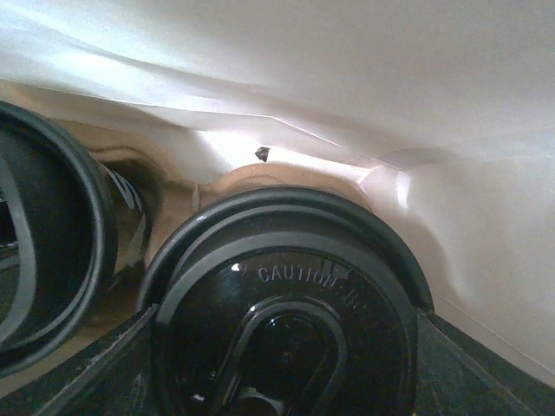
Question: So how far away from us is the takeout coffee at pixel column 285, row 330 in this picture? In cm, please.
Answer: Around 8.0cm.

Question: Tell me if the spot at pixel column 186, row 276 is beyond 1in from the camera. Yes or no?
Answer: Yes.

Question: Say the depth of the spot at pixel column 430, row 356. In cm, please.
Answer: Around 7.8cm.

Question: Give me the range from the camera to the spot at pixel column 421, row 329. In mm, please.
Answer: Around 81mm.

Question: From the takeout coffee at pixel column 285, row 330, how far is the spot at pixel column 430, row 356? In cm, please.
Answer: Around 3.4cm.

